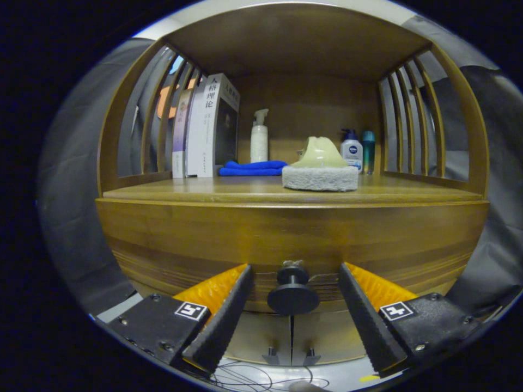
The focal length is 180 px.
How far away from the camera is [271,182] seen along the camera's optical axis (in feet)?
0.748

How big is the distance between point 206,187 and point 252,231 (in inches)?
3.34

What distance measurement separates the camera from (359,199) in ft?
0.398

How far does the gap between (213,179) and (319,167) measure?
19.0cm

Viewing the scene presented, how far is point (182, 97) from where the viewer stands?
0.324 m

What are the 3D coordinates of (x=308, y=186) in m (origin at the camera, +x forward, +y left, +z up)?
(0.140, -0.038, 0.009)

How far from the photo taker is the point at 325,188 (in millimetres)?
136

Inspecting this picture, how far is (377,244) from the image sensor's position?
121 mm

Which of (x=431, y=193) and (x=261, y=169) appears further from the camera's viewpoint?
(x=261, y=169)

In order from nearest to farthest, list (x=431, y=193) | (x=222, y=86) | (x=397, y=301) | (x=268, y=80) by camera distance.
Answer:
(x=397, y=301)
(x=431, y=193)
(x=222, y=86)
(x=268, y=80)

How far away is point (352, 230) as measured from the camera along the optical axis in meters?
0.122

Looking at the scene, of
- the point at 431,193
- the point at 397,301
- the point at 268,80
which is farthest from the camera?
the point at 268,80

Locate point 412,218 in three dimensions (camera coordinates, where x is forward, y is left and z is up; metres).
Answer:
(0.110, -0.126, -0.021)

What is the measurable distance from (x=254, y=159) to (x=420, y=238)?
0.395 meters

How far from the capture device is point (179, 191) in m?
0.159

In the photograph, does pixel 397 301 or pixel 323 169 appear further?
pixel 323 169

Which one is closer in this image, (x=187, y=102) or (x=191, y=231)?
(x=191, y=231)

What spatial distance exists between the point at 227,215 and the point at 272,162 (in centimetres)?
23.4

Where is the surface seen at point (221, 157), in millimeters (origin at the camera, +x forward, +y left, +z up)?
(384, 90, 97)

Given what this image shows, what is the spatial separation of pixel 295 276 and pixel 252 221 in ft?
0.196

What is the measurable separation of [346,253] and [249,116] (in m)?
0.476

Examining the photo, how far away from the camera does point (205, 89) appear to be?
0.309m

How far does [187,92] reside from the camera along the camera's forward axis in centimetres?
32.0
